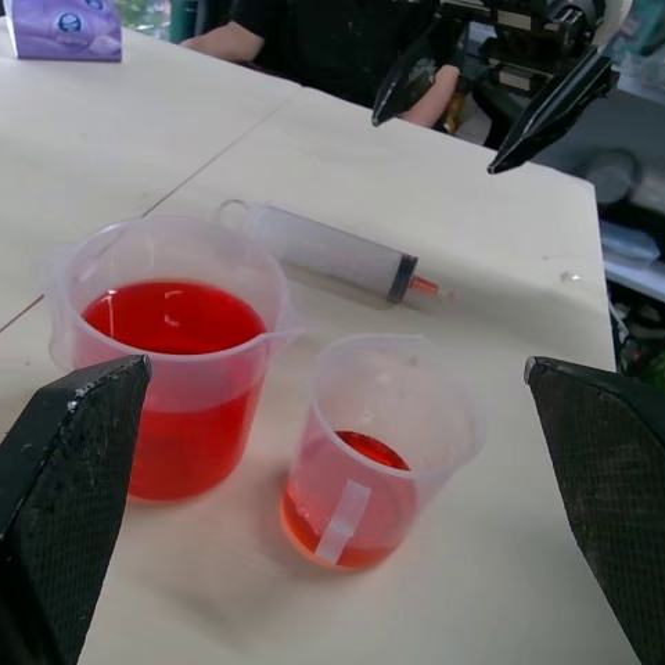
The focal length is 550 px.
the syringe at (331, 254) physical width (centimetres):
3.6
